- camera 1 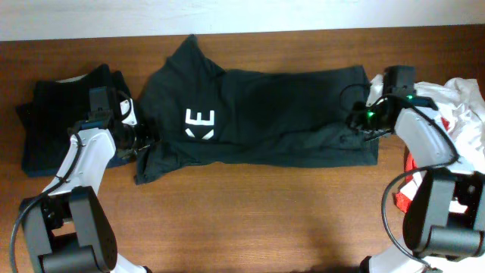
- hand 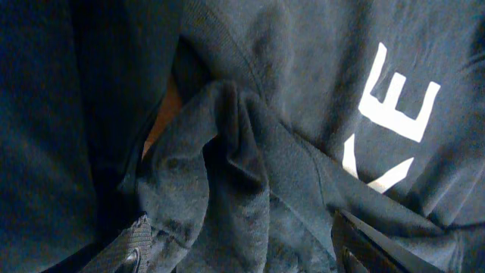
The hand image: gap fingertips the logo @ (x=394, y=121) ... 6.3 in
